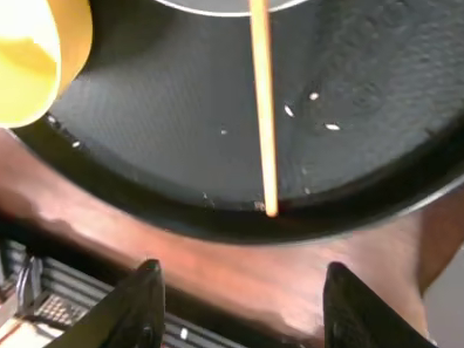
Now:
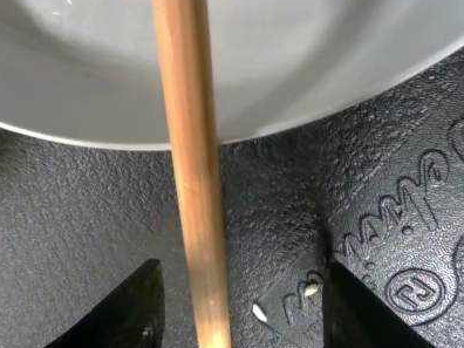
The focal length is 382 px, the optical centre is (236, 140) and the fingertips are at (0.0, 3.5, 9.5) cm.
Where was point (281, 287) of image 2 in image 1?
[300, 96]
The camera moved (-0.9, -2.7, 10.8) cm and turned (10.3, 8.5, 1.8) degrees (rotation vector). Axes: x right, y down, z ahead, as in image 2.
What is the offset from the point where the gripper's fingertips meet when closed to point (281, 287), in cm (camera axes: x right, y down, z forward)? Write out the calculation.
Same point in image 1: (300, 96)
Lens distortion: small
With the camera's turn undone = (300, 96) rotated by (-10.3, -8.5, -1.8) degrees = (242, 164)
Disparity in y = 164 − 287 = -123 px
Pixels from centre = 164 − 140 = 24 px
Depth = (focal length × move down − pixels from centre × move ahead) ÷ disparity = (382 × (-2.7) − 24 × 10.8) ÷ (-123) = (-1031.4 − 259.2) ÷ (-123) = -1290.6 ÷ (-123) = 10.5 cm
Right of the camera = (x − centre x) × depth ÷ focal length = (281 − 236) × 10.5 ÷ 382 = 1.2 cm
Down from the camera = (y − centre y) × depth ÷ focal length = (287 − 140) × 10.5 ÷ 382 = 4.0 cm
Offset = (right, down, depth) − fingertips = (1.2, 4.0, 10.5) − (0.0, 3.5, 9.5) = (1.2, 0.5, 1.0) cm
Between the fingers? maybe
